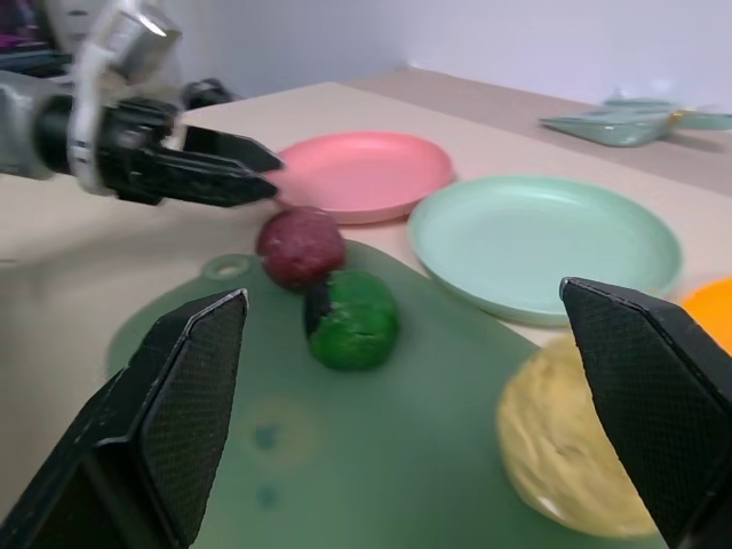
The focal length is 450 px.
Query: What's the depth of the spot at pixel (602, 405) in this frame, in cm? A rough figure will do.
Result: 9
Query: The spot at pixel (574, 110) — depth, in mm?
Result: 659
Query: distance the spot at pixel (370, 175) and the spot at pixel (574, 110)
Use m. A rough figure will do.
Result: 0.38
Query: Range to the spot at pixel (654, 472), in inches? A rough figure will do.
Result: 3
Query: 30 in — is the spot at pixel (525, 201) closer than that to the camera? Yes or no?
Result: Yes.
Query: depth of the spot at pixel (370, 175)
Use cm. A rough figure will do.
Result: 48
